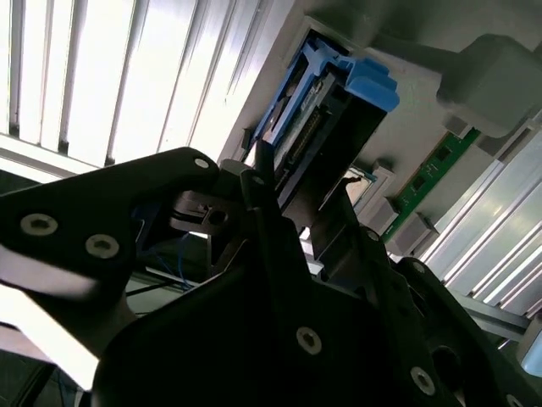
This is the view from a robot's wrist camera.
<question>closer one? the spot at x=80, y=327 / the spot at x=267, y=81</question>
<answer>The spot at x=80, y=327.</answer>
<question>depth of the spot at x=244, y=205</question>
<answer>Roughly 11cm.</answer>
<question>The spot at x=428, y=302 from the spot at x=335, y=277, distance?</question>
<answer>Roughly 3cm.</answer>
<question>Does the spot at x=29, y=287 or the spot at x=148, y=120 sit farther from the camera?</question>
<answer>The spot at x=148, y=120.</answer>
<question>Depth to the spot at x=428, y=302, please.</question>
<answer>Roughly 11cm.</answer>
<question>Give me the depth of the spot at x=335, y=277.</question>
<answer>Roughly 12cm.</answer>
